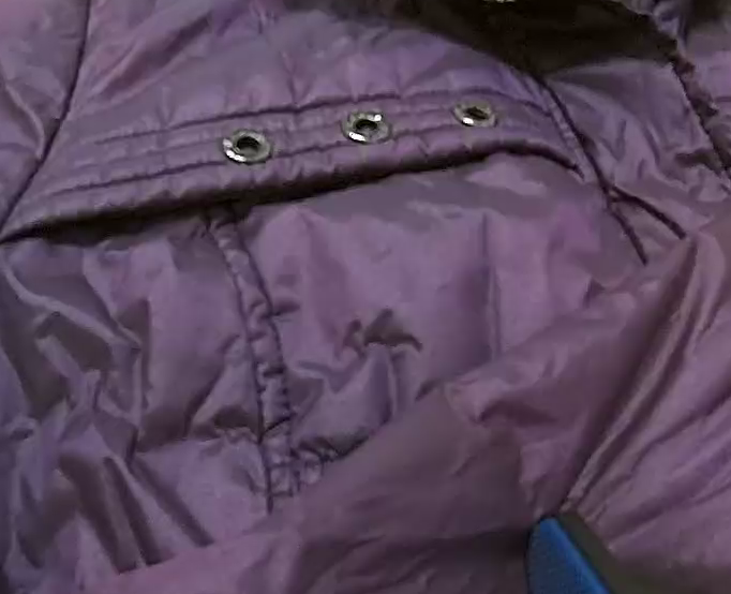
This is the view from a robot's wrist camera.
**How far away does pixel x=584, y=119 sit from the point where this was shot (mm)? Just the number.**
167

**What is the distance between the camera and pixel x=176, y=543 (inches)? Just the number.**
3.6

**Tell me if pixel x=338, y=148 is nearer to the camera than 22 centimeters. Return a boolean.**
true

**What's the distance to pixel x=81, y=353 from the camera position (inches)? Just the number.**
4.5

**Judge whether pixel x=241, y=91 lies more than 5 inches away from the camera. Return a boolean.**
true

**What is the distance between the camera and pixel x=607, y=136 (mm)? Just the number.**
162

